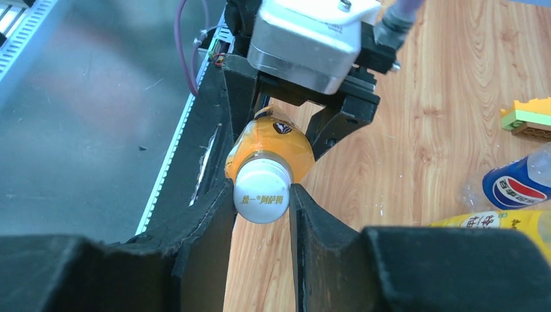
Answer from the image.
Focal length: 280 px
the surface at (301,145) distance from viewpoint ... 180mm
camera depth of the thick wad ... not found
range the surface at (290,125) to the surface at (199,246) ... 121mm
